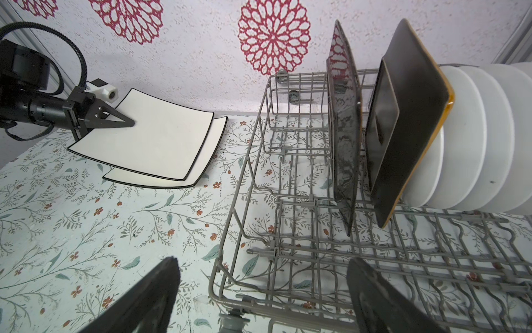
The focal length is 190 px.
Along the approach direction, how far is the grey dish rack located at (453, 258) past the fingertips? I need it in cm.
10.3 cm
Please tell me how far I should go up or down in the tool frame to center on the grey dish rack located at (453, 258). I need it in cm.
down: 13.2 cm
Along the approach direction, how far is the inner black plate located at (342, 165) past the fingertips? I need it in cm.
10.6 cm
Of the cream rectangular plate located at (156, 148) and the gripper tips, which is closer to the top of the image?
the cream rectangular plate located at (156, 148)
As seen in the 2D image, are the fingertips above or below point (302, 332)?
above
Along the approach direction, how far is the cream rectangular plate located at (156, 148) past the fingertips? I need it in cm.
31.8 cm
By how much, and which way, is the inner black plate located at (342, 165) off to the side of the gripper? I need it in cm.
right: 8.3 cm
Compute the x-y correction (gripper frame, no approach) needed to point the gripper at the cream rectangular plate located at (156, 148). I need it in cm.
left: 23.2 cm / down: 7.2 cm
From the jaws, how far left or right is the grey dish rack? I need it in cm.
right: 25.5 cm
